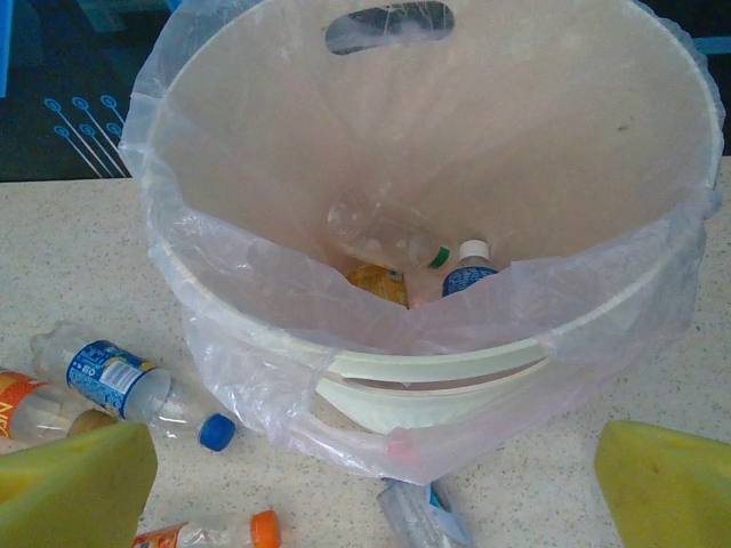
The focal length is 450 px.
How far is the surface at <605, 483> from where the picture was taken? 0.091 m
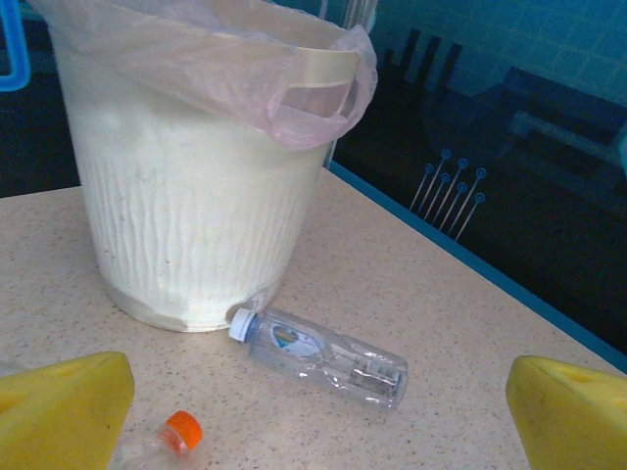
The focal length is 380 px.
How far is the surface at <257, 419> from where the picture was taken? 0.347 m
